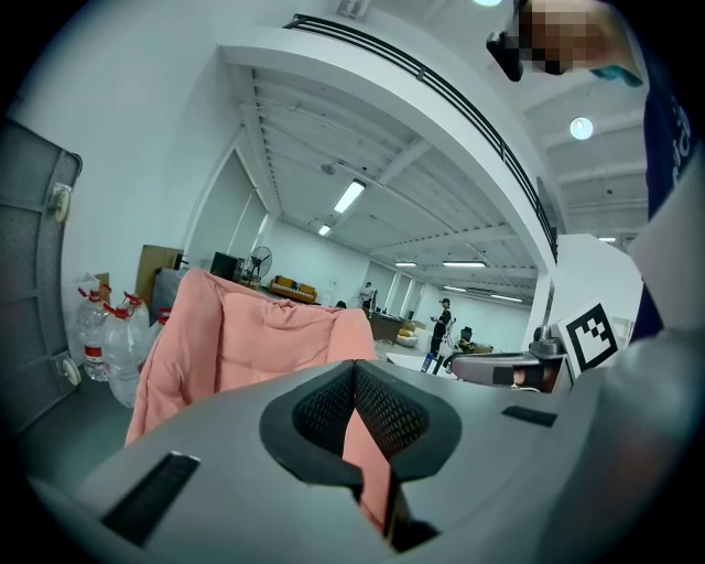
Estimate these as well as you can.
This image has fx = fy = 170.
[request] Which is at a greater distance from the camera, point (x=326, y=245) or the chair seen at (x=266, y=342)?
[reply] Point (x=326, y=245), by depth.
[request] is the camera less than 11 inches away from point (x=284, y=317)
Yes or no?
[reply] No
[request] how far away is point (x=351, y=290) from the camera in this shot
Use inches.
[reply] It's roughly 202.3 inches from the lens.
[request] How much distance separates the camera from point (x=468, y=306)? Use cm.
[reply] Close to 514.3 centimeters.
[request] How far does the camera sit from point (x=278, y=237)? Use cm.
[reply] Somewhere near 493.1 centimeters.
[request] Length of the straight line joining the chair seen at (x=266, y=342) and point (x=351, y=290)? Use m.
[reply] Looks like 4.702 meters.
